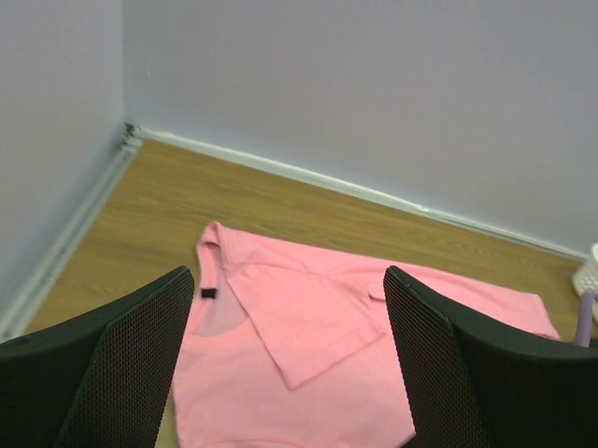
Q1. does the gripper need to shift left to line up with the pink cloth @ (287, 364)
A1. Yes

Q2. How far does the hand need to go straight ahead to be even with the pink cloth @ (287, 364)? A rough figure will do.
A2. 0.07 m

